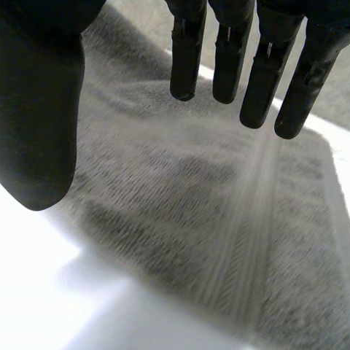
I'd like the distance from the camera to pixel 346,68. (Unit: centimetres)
52.2 centimetres
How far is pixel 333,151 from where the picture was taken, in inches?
17.6 inches
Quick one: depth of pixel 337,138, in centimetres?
49.5 centimetres
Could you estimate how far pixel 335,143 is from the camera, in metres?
0.474 metres
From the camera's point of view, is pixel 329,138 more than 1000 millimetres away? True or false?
False
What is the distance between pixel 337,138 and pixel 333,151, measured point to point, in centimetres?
6.5 centimetres
